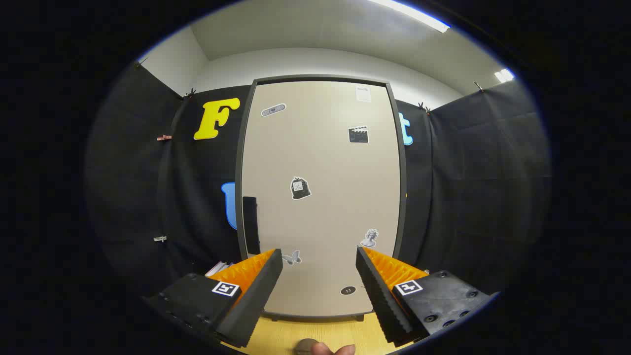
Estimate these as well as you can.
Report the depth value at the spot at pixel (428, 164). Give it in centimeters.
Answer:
75.0 centimeters
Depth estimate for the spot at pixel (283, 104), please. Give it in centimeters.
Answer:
29.6 centimeters
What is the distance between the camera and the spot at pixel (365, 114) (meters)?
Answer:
0.286 meters
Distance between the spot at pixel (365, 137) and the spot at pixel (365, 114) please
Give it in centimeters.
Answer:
5.8 centimeters
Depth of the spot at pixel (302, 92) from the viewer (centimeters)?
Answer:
29.5 centimeters
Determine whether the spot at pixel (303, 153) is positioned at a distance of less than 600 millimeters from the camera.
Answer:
yes
